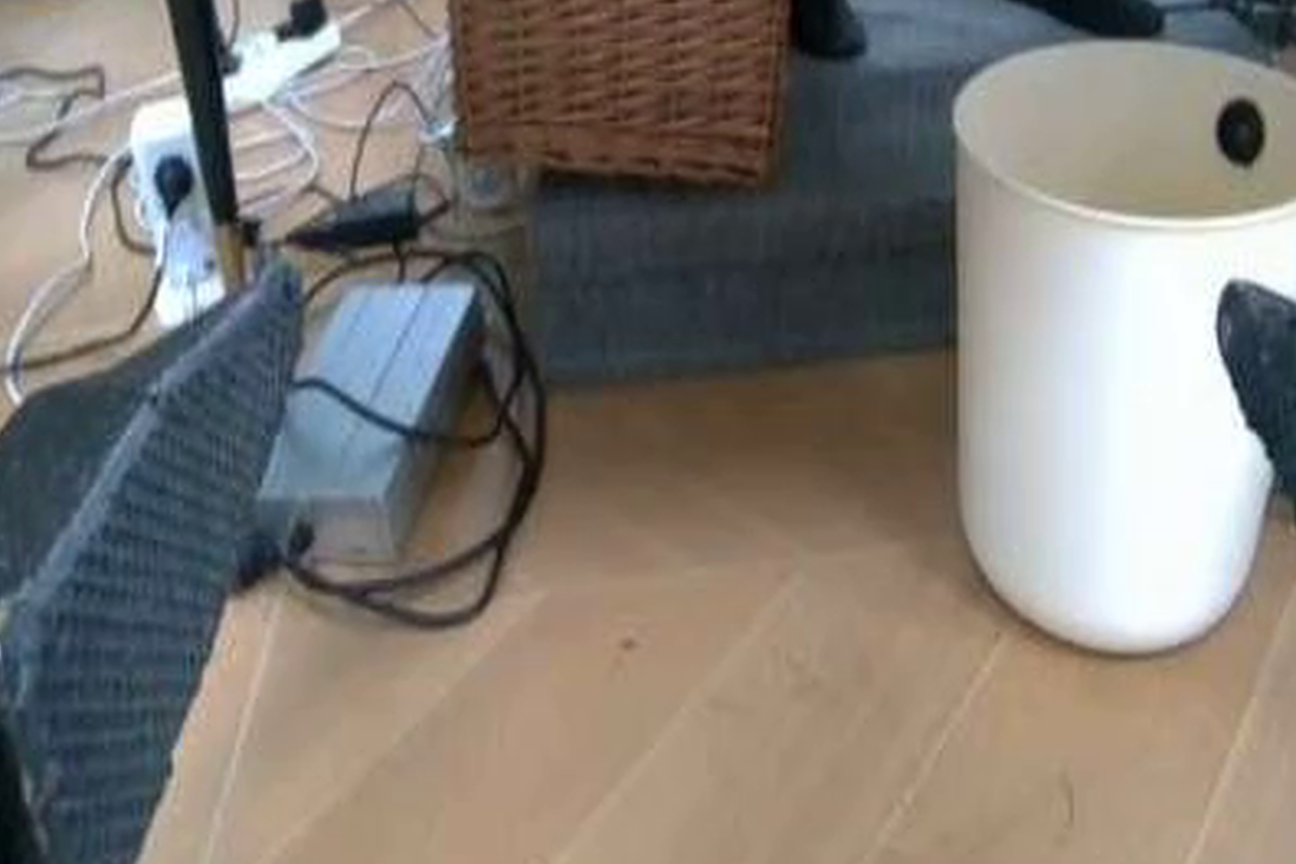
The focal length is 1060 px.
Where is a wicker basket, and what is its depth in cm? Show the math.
Location: (613, 24)
Endpoints: (452, 24), (784, 53)
Size in the image = sqrt((784 - 452)^2 + (53 - 24)^2) = 333 px
Physical size: about 29.2 cm
Distance = focal length * physical size / size in the image = 1060 * 29.2 / 333 = 92.9 cm
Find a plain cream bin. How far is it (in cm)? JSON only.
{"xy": [1117, 476], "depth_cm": 63.0}
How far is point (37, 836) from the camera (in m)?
0.072
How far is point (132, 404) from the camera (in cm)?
9.2
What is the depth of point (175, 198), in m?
1.092
